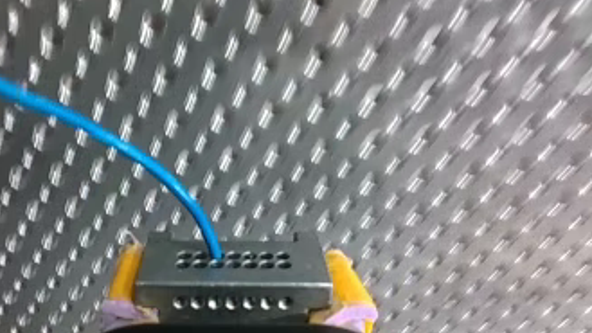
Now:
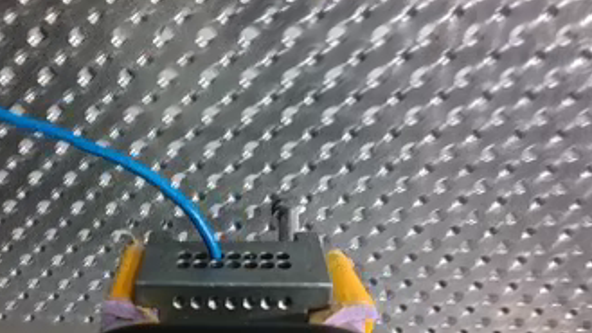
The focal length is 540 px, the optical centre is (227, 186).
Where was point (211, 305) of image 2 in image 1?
moved
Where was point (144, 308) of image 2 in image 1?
moved
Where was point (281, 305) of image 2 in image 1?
moved
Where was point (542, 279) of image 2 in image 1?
out of view
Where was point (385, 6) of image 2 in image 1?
out of view
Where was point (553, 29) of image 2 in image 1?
out of view
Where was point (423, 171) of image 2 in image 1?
out of view
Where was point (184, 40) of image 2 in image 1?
out of view
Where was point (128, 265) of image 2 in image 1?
on the gripper
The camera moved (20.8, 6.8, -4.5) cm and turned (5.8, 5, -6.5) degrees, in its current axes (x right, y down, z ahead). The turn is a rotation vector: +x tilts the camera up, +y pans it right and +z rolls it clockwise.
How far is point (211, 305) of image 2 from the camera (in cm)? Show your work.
Same point in image 1: it moved, so can't triangulate
Depth ≈ 11.4 cm
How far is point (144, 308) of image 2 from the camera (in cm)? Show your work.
Same point in image 1: it moved, so can't triangulate
Depth ≈ 11.5 cm
